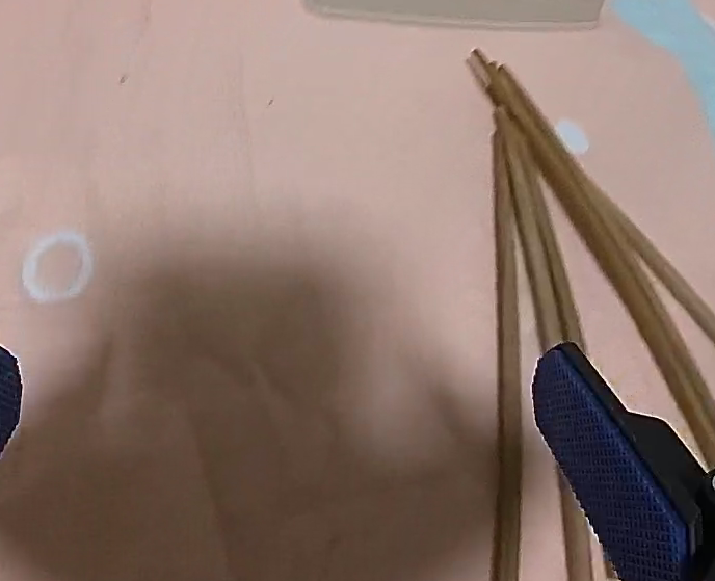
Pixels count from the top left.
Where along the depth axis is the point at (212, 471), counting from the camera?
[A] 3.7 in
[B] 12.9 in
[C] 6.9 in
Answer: C
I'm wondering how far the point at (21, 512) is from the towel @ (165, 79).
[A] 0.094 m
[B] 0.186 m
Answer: B
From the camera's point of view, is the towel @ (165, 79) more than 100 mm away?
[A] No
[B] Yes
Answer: B
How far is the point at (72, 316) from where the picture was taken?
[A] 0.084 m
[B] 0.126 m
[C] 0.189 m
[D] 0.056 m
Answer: C
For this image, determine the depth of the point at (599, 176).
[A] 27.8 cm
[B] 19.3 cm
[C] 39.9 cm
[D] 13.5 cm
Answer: A
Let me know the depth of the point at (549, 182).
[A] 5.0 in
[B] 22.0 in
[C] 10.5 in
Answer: C
